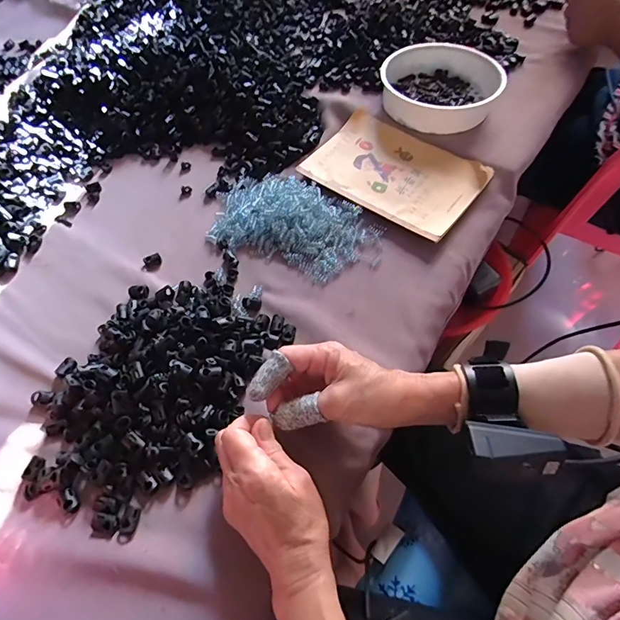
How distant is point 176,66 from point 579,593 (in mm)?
727

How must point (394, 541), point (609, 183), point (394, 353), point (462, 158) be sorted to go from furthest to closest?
point (609, 183)
point (462, 158)
point (394, 541)
point (394, 353)

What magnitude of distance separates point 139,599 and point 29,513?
0.392ft

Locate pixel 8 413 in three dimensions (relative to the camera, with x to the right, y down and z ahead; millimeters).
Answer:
(-285, 97, 380)

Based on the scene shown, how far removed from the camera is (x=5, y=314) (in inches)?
17.23

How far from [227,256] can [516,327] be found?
86.6 centimetres

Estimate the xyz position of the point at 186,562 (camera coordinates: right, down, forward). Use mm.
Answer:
(-94, 193, 315)

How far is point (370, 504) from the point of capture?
74.9 centimetres

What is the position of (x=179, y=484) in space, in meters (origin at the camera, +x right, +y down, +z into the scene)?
(-0.111, 0.147, 0.348)

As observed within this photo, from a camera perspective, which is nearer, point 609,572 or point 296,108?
point 609,572

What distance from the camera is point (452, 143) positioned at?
54.6 centimetres

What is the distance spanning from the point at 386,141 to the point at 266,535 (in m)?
0.496

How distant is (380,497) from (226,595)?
503 mm

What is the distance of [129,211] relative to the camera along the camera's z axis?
51.6 cm

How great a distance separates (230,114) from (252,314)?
0.325 m

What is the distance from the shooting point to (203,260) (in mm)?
471

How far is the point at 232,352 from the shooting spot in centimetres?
38.6

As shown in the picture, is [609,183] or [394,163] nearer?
[394,163]

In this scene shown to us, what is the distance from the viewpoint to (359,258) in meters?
0.474

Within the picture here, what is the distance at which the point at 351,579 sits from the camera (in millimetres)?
643

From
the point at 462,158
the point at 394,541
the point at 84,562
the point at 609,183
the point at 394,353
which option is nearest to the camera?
the point at 84,562

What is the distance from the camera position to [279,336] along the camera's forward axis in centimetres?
41.3

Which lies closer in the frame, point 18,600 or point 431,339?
point 18,600
